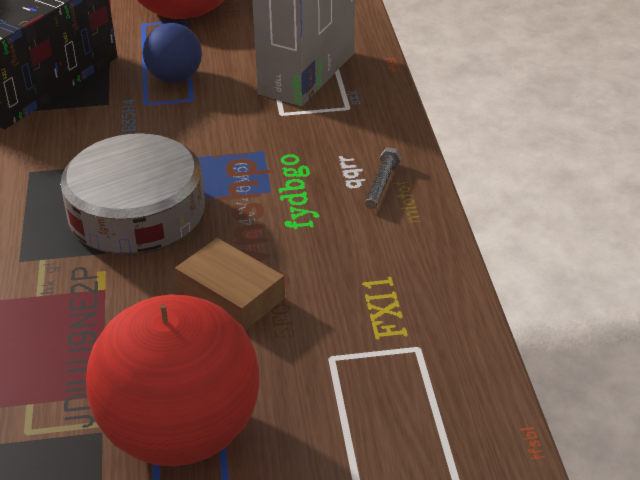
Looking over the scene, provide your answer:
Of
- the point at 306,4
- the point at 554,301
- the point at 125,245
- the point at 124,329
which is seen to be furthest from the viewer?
the point at 554,301

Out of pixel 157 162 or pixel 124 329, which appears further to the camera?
pixel 157 162

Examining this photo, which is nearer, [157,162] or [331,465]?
[331,465]

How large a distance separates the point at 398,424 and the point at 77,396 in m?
0.167

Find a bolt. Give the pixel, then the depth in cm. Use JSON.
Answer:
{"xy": [382, 176], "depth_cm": 69.1}

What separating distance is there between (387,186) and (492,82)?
1.502 metres

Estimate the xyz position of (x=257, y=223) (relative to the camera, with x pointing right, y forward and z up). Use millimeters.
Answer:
(-39, 671, 10)

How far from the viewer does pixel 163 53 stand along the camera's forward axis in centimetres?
76.9

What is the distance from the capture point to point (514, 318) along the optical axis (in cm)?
163.1

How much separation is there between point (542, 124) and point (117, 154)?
1.473 m

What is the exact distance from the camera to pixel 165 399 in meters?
0.479

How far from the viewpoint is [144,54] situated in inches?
30.69

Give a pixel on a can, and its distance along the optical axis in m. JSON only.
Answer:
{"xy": [133, 193], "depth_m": 0.638}

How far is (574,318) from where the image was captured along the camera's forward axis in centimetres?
163.0

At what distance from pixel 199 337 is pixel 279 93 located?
0.319 m

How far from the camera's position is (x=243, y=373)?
0.500m

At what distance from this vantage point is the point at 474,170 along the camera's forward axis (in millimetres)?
1920

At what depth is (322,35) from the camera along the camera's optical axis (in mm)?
766

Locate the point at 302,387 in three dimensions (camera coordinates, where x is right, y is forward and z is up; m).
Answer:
(-0.009, 0.566, -0.077)
